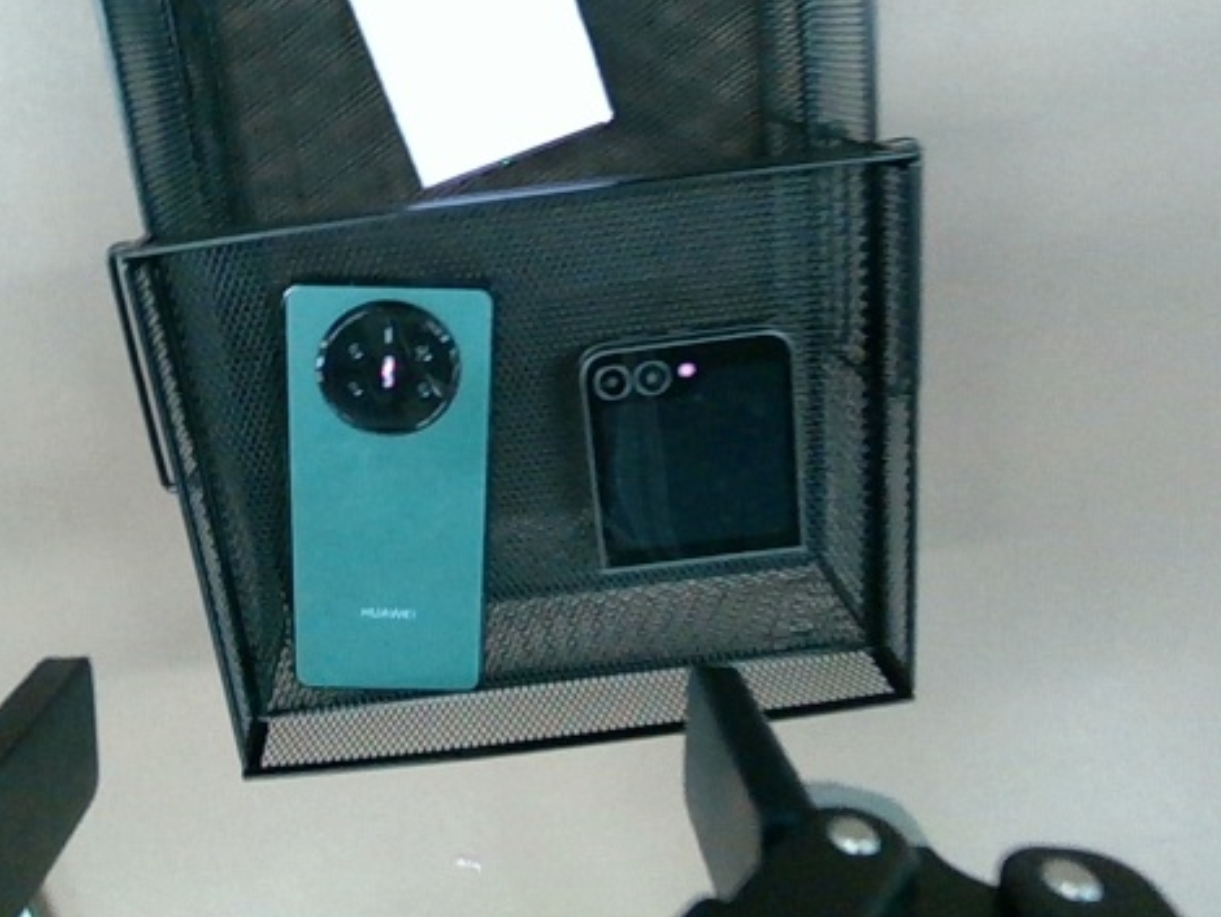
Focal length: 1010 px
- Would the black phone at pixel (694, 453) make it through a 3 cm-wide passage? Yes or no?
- no
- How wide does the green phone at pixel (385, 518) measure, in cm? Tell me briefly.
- Something like 6.8 cm.
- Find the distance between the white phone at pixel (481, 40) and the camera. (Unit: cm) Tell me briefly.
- 35.6 cm or so.
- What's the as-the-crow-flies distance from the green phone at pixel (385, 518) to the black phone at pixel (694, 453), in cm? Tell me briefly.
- Just about 11.0 cm.
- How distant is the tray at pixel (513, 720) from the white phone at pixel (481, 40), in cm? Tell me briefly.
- About 24.7 cm apart.
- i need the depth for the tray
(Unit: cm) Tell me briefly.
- Roughly 36.8 cm.
